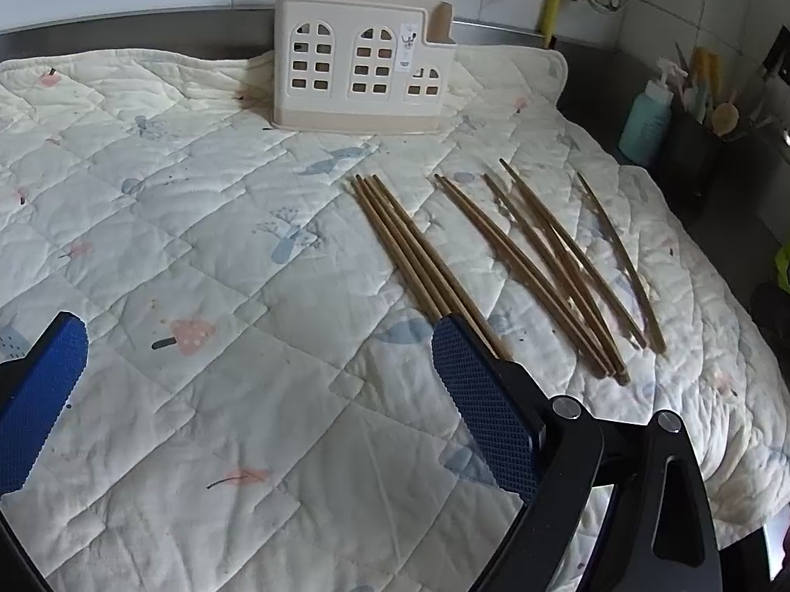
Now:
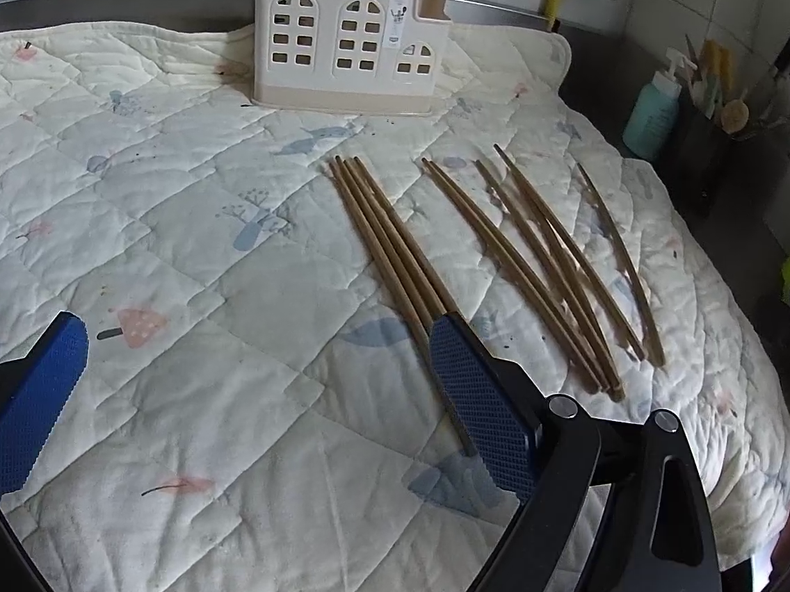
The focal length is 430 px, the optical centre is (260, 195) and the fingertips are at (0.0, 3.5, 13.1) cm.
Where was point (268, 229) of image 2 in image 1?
[301, 243]
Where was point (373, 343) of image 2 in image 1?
[404, 340]
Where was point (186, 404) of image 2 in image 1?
[240, 403]
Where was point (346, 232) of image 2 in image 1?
[371, 244]
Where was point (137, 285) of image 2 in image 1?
[184, 298]
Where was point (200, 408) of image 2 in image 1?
[254, 406]
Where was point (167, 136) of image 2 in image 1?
[195, 159]
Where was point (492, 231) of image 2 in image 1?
[502, 238]
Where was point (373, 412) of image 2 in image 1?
[409, 401]
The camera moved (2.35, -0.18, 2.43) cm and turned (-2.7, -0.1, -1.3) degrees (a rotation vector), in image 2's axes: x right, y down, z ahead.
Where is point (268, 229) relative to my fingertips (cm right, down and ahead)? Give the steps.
Match in image 1: (301, 243)
Lens distortion: small
Without the rotation = (301, 243) rotated by (2.7, 0.1, 1.3) degrees = (301, 224)
Shift in x = 301 − 268 = 33 px
Pixels from centre = 301 − 260 = 41 px
Depth = (focal length × move right − pixels from centre × move ahead) ÷ shift = (430 × 2.35 − 41 × 2.43) ÷ 33 = (1010.5 − 99.63) ÷ 33 = 910.87 ÷ 33 = 27.6 cm
Right of the camera = (x − centre x) × depth ÷ focal length = (268 − 260) × 27.6 ÷ 430 = 0.5 cm
Down from the camera = (y − centre y) × depth ÷ focal length = (229 − 195) × 27.6 ÷ 430 = 2.2 cm
From the fingertips = (right, down, depth) − fingertips = (0.5, 2.2, 27.6) − (0.0, 3.5, 13.1) = (0.5, -1.3, 14.5) cm
Would closing now pinch that exact spot? no
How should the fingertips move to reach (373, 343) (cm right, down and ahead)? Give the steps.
Match in image 1: (404, 340)
Lens distortion: too large to triangulate
Estimated depth ≈ 21.9 cm
Right of the camera ≈ 6.2 cm
Down from the camera ≈ 8.1 cm
From the fingertips = (right, down, depth) − fingertips = (6.2, 8.1, 21.9) − (0.0, 3.5, 13.1) = (6.2, 4.6, 8.8) cm
Would closing now pinch that exact spot? no
